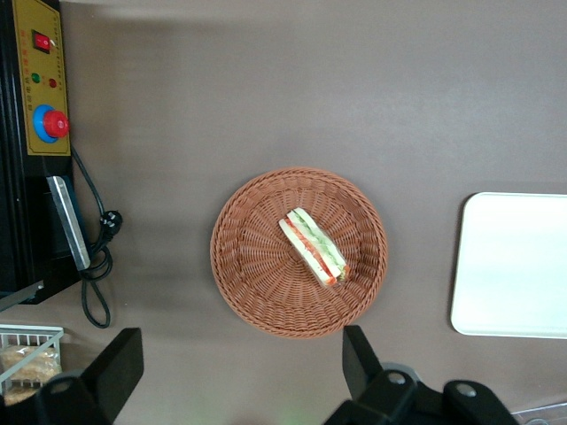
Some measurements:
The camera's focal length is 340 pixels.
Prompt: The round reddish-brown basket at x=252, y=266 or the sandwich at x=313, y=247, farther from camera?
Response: the round reddish-brown basket

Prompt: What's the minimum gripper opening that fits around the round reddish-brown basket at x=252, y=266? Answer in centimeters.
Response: approx. 29.2 centimeters

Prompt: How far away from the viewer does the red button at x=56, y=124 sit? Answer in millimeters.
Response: approx. 551 millimeters

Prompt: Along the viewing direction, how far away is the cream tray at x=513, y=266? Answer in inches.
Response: approx. 24.2 inches

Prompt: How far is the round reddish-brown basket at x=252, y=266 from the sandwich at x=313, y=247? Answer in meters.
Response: approx. 0.144 meters

